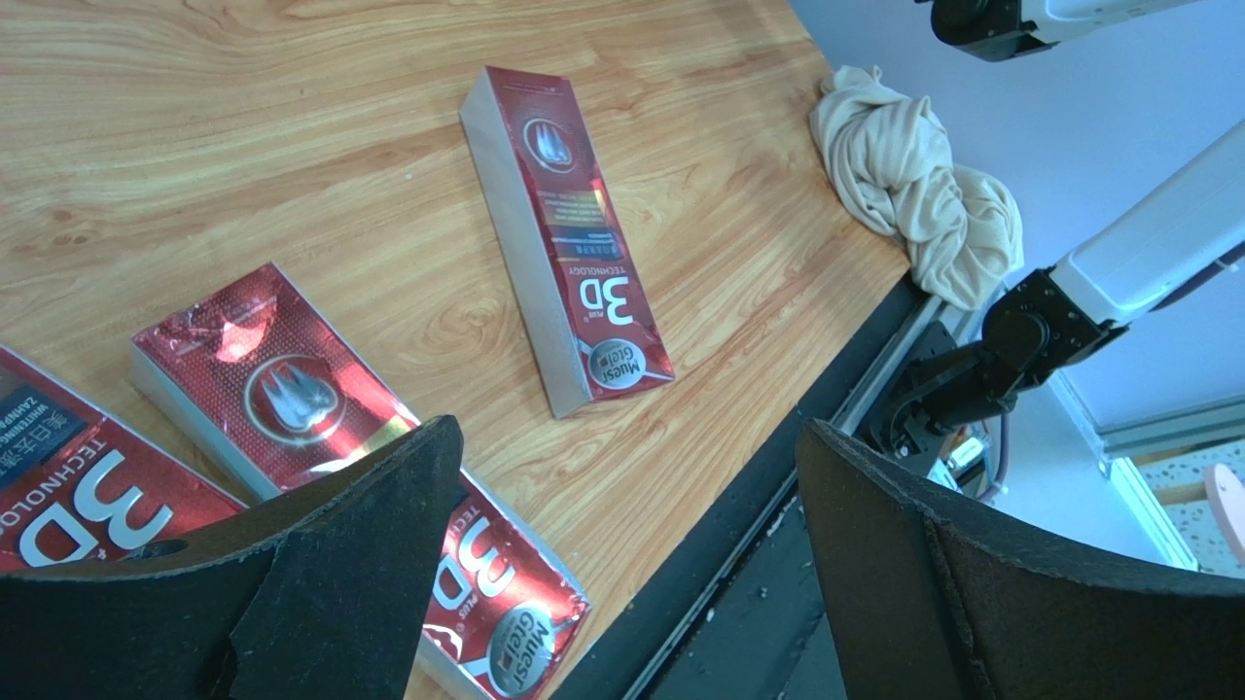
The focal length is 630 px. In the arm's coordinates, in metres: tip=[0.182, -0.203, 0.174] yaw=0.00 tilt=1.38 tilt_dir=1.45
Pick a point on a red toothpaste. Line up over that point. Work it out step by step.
Red toothpaste: at (101, 497)
Going straight down, the gripper lands at: (420, 543)
Offset right in the image ≈ -0.109 m
Offset up in the image ≈ -0.004 m
Image right, in the arm's axes = (cos(yaw), sin(yaw)) = (cos(0.00), sin(0.00)) = (1.000, 0.000)
Image up, in the arm's axes = (-sin(yaw), cos(yaw)) = (0.000, 1.000)
Move = offset right × image right + offset up × image up = -0.109 × (1.000, 0.000) + (-0.004) × (0.000, 1.000) = (-0.109, -0.004) m
Target = tip + move = (0.182, -0.203) + (-0.109, -0.004) = (0.073, -0.207) m
Length of the move = √((-0.109)² + (-0.004)²) = 0.109 m
Lined up before the move (within 0.02 m)? 0.109 ≥ 0.02, so no
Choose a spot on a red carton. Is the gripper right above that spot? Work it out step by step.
Red carton: at (603, 358)
Going straight down, the gripper lands at: (420, 543)
Offset right in the image ≈ 0.067 m
Offset up in the image ≈ 0.093 m
Image right, in the arm's axes = (cos(yaw), sin(yaw)) = (cos(0.00), sin(0.00)) = (1.000, 0.000)
Image up, in the arm's axes = (-sin(yaw), cos(yaw)) = (0.000, 1.000)
Move = offset right × image right + offset up × image up = 0.067 × (1.000, 0.000) + 0.093 × (0.000, 1.000) = (0.067, 0.093) m
Target = tip + move = (0.182, -0.203) + (0.067, 0.093) = (0.249, -0.110) m
Length of the move = √(0.067² + 0.093²) = 0.115 m
Lined up (within 0.02 m)? 0.115 ≥ 0.02, so no
